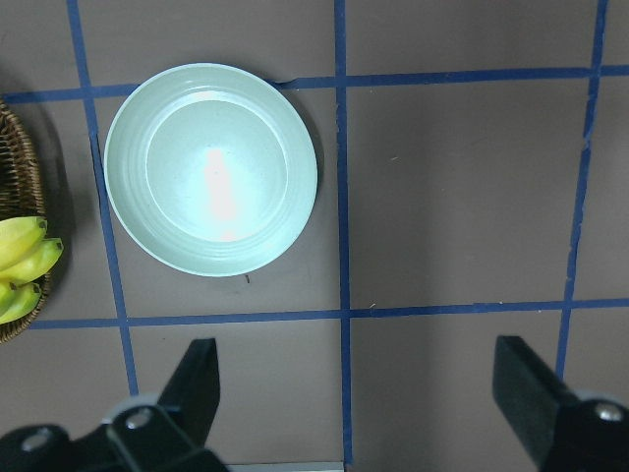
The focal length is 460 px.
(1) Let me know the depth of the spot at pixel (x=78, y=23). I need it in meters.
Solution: Approx. 0.41 meters.
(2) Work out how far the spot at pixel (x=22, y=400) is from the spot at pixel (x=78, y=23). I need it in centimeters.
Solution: Approx. 41 centimeters.
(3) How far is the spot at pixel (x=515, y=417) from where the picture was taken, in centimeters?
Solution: Approx. 13 centimeters.
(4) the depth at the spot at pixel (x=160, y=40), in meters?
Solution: Approx. 0.42 meters.
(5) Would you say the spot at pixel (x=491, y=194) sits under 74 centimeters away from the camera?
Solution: Yes.
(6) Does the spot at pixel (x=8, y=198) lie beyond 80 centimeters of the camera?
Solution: No.
